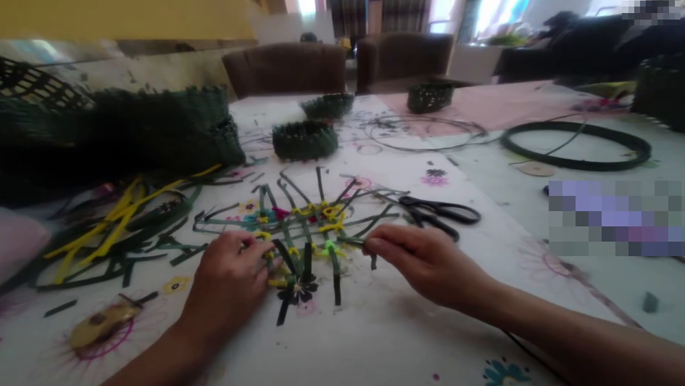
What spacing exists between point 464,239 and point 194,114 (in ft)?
1.694

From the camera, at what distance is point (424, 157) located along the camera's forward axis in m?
0.529

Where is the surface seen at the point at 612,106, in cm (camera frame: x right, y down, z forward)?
(85.8, -36.5, 69.5)

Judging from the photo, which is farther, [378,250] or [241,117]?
[241,117]

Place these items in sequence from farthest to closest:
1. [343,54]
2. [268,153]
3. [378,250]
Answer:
1. [343,54]
2. [268,153]
3. [378,250]

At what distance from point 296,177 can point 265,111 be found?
0.631m

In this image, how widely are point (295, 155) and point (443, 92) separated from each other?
22.85 inches

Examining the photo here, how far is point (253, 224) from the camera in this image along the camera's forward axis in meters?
0.387

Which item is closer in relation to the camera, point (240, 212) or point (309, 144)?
point (240, 212)

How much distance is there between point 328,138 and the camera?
523 mm

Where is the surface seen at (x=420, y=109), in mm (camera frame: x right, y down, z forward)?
(277, -395, 780)

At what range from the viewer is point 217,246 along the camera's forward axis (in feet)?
0.823

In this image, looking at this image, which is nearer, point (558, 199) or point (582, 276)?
point (582, 276)

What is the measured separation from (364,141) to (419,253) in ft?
1.612

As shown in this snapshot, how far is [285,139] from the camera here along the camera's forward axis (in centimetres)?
50.5

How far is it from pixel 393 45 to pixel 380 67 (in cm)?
17.9

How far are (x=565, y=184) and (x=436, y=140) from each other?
0.999ft

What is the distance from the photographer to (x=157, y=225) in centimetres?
39.3

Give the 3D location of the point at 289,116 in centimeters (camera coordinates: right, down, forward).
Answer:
(-20.5, -39.4, 84.8)

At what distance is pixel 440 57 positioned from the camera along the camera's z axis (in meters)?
1.522

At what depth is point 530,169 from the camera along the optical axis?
1.526 feet

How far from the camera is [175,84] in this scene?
1.031m

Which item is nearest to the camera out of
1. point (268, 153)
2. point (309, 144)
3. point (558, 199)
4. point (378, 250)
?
point (378, 250)
